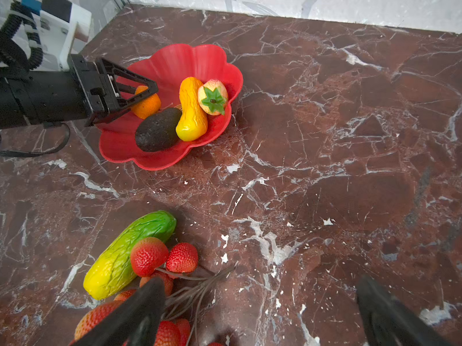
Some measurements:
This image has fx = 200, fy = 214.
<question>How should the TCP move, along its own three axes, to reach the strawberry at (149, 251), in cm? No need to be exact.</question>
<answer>12 centimeters left, 8 centimeters down and 10 centimeters forward</answer>
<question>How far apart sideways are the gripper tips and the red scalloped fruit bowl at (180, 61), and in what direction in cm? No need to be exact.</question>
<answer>15 centimeters left</answer>
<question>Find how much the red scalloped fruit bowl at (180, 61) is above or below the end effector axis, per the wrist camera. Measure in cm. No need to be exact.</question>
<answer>10 centimeters up</answer>
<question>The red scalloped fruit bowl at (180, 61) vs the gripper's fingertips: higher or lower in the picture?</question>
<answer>higher</answer>
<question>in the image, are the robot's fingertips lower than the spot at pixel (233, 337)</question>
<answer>no</answer>
